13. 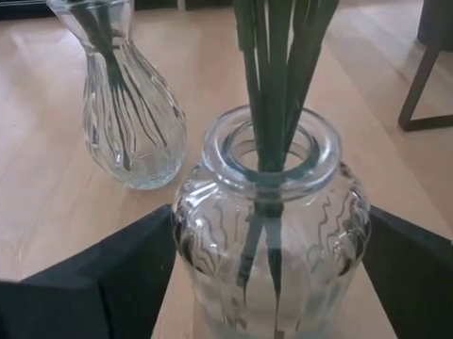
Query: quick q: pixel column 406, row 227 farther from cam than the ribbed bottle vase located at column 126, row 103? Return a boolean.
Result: False
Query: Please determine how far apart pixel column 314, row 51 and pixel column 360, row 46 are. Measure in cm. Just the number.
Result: 30.2
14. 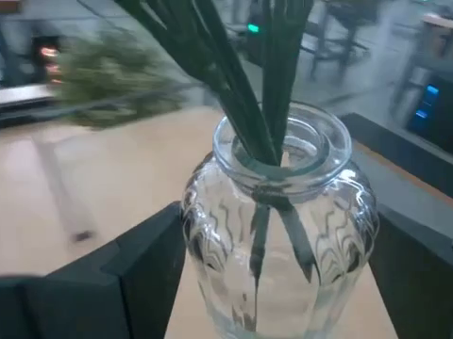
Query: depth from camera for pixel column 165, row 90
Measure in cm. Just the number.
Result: 43.3
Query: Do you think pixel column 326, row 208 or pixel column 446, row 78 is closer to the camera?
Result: pixel column 326, row 208
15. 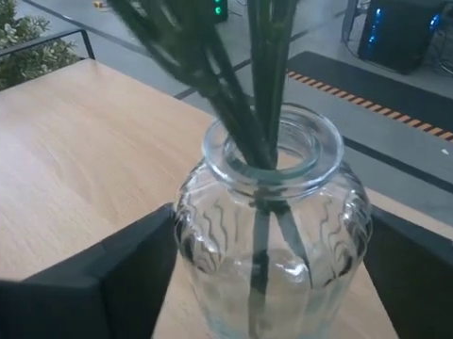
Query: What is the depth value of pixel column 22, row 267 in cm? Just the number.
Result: 15.9
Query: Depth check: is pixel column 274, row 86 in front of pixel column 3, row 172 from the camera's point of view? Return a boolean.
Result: True
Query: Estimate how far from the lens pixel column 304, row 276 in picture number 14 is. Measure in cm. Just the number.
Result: 8.3
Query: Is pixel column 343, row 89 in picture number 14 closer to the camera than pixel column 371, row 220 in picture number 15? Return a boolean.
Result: False
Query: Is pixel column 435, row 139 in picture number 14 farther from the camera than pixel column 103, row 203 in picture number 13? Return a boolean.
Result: True
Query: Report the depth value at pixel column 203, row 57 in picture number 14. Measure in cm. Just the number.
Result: 7.3
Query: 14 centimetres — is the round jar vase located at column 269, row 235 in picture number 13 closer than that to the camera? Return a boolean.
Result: True
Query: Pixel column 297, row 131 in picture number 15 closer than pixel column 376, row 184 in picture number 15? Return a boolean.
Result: True
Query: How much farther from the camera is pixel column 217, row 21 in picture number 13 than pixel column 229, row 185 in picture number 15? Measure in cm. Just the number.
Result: 32.4
